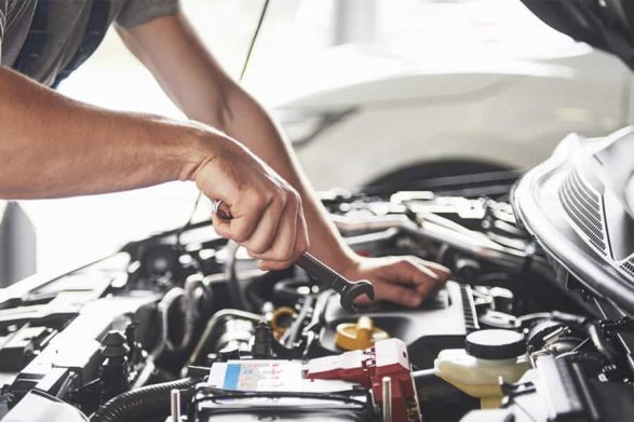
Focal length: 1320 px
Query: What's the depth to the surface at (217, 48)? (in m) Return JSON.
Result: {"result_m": 2.18}
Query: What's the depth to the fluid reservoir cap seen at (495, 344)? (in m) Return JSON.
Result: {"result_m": 1.61}
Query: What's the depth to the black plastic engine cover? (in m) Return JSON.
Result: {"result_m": 1.86}
